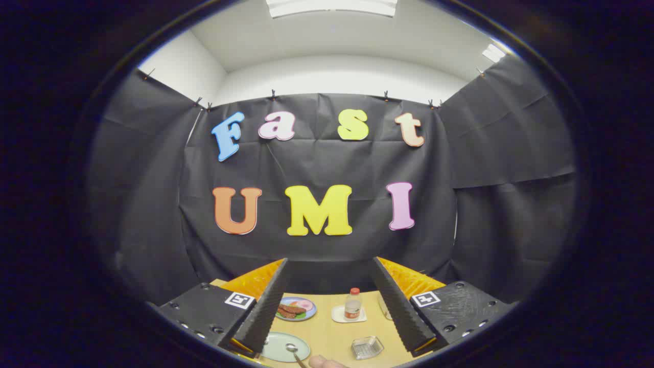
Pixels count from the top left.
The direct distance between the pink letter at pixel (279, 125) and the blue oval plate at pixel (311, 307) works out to 1124 millimeters.
